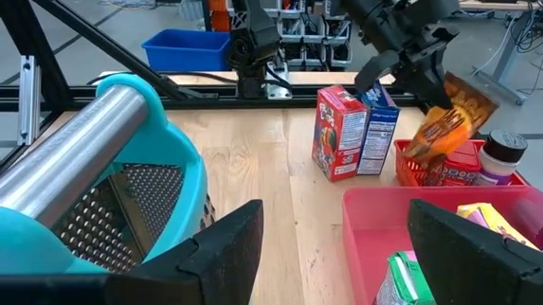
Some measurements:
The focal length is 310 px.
Along the approach direction, how far must the gripper still advance to reach the blue carton at (381, 129), in centimeters? Leave out the unit.
31.8
Follow the gripper's pointing line: does it get within 4.8 cm of the blue carton at (381, 129)?
nope
